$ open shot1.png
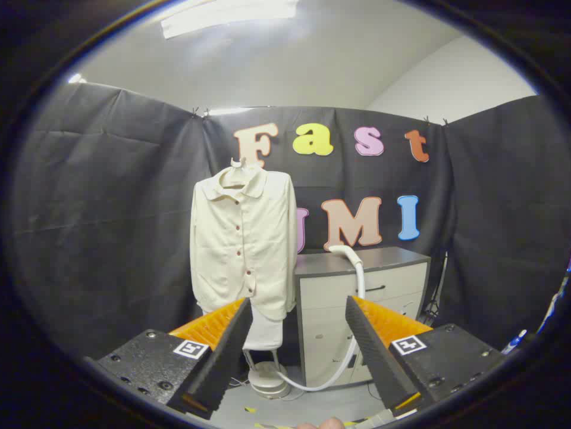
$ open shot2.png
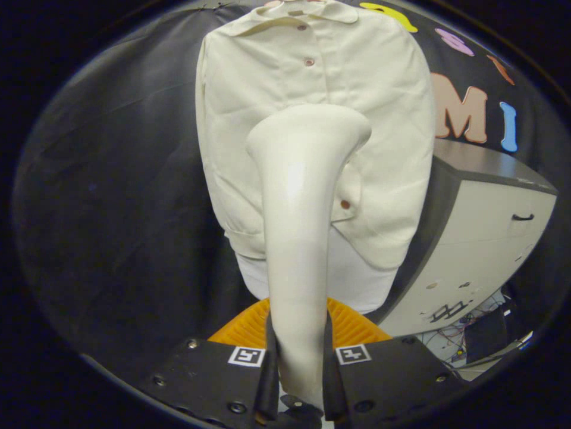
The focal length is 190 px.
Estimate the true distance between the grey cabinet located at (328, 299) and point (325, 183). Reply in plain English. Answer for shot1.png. It comes to 27.9 inches.
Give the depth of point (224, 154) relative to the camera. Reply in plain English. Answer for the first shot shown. Around 42.8 inches.
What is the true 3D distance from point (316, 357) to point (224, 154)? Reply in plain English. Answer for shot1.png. Looks like 51.6 inches.
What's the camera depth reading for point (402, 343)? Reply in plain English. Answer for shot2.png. I'd estimate 2.2 inches.
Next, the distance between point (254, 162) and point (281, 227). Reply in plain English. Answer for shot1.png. That's roughly 23.0 inches.
